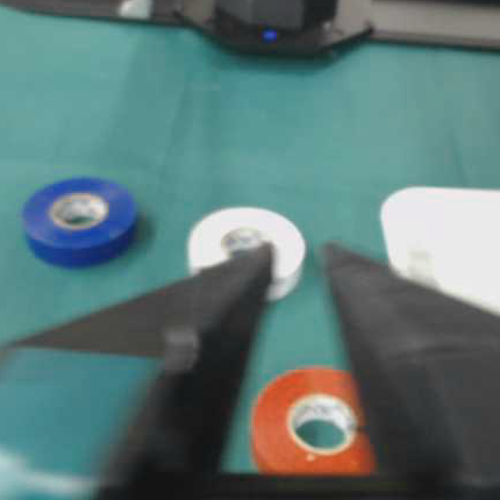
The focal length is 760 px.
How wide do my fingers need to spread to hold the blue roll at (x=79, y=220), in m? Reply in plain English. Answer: About 0.07 m across.
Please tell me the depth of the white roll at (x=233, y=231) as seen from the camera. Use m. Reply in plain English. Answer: The white roll at (x=233, y=231) sits about 0.50 m away.
